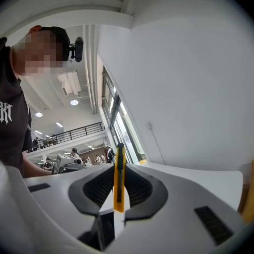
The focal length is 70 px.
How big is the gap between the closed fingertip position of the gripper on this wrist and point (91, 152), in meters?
8.257

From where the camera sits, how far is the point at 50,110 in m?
4.452

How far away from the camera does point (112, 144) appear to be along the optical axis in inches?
176.23

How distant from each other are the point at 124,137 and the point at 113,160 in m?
1.864

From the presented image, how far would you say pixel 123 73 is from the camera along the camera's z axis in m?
1.146

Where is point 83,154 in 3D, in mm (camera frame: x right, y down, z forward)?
(-4526, 2906, 6734)

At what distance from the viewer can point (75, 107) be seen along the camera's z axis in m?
5.323

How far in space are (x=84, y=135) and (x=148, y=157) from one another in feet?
16.538

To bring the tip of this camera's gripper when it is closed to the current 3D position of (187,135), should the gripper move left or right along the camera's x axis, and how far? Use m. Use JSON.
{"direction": "right", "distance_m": 0.550}

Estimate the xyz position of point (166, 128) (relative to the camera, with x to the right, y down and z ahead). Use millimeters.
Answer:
(426, 13, 757)

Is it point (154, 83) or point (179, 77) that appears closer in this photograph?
point (179, 77)

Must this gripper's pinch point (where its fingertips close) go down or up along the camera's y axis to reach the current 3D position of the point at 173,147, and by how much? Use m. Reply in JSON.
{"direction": "down", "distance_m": 0.158}

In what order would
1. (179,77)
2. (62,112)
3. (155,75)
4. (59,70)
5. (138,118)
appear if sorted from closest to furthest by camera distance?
(179,77) → (155,75) → (138,118) → (59,70) → (62,112)

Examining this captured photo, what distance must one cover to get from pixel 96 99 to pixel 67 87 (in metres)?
1.948

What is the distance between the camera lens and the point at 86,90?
4316mm

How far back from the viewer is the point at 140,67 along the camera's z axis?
79.6 cm

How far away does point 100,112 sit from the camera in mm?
4905

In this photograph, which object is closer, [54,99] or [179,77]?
[179,77]

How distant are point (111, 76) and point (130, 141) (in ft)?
6.158

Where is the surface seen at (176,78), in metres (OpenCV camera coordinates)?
(0.427, -0.401, 0.507)

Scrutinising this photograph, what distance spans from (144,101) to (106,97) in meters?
3.744

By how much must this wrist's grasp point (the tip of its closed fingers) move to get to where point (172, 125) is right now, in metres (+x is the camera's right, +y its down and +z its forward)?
(0.470, -0.065, 0.588)

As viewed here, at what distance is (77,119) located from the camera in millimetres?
5180

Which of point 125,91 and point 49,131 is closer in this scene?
point 125,91

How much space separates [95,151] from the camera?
7.194 m

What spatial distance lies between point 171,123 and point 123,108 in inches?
73.61

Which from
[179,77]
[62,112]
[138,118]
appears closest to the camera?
[179,77]
